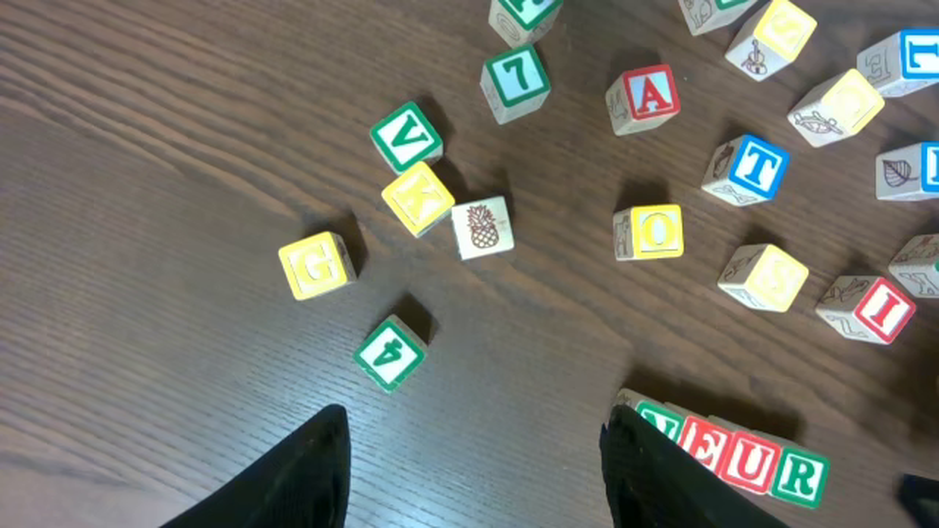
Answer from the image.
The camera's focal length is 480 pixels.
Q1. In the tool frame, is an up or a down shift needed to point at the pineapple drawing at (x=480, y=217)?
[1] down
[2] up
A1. [1]

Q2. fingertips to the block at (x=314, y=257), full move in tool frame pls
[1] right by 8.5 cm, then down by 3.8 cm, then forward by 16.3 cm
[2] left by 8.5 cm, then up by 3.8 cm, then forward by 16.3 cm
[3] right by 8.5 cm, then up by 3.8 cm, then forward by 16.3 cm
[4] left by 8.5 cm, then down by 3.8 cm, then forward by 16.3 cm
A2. [4]

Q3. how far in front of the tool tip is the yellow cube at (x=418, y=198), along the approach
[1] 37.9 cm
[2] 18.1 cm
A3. [2]

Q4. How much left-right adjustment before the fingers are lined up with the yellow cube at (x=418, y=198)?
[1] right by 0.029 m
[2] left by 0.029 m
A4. [2]

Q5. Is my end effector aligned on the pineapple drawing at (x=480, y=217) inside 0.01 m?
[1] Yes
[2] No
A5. [2]

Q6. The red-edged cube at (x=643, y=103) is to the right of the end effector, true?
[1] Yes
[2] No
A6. [1]

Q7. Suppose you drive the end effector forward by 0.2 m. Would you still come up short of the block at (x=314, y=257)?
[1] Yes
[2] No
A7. [2]

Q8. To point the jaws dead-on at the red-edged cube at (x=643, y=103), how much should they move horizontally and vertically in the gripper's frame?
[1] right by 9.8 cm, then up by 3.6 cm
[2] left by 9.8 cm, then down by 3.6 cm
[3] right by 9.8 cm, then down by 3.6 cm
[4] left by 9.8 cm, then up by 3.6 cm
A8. [1]

